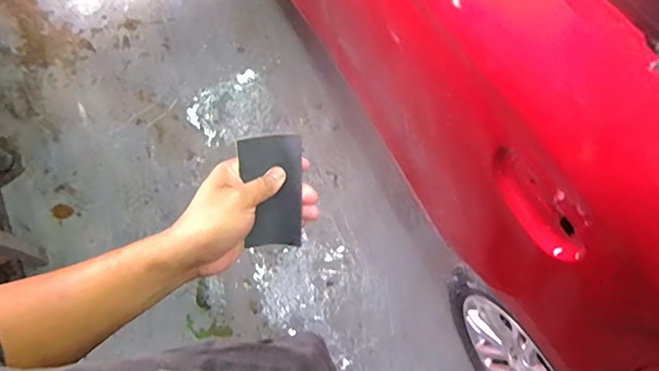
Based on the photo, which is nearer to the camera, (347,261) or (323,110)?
(347,261)

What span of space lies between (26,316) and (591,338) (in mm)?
911

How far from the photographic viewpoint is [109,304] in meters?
0.43

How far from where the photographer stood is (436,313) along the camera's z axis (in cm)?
141.5

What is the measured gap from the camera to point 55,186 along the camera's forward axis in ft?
5.20

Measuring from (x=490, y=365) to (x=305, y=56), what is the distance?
3.823 ft

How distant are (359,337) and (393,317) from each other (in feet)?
0.39

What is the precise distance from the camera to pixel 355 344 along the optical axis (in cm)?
141.1

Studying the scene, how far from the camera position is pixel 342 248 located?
59.58 inches

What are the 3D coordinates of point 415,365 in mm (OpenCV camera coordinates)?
(245, 513, 1400)

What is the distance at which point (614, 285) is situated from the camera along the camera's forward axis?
0.92m

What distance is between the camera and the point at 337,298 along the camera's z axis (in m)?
1.46

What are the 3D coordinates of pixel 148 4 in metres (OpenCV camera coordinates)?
(-0.682, -0.682, 1.810)

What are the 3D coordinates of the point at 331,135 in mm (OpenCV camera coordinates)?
(7, -170, 1633)

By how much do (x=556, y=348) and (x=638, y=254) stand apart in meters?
0.23

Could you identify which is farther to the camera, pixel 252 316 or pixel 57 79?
pixel 57 79

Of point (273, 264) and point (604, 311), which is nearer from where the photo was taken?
point (604, 311)

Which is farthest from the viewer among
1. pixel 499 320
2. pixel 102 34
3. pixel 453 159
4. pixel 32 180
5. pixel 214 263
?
pixel 102 34

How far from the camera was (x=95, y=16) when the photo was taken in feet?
5.92

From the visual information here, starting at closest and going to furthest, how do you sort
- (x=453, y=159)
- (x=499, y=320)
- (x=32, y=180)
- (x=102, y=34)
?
(x=499, y=320) < (x=453, y=159) < (x=32, y=180) < (x=102, y=34)

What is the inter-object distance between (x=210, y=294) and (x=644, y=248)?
3.642 ft

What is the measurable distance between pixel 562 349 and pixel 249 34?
139.6cm

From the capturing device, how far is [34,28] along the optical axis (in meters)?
1.82
